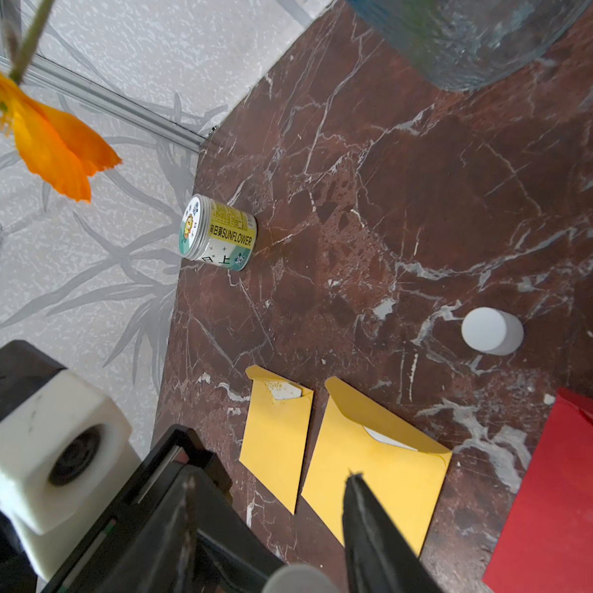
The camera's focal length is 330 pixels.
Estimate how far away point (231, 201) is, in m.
0.573
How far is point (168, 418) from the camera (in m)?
0.632
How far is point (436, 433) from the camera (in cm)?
22.2
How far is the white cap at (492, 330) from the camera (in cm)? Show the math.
Actual size ~ 2.4 cm
Edge pixels: (486, 353), (498, 310)
Size in pixels = sqrt((498 - 486)**2 + (353 - 310)**2) = 45 px
Distance from the camera = focal length * actual size / size in pixels = 330 * 2.4 / 45 = 17.6 cm
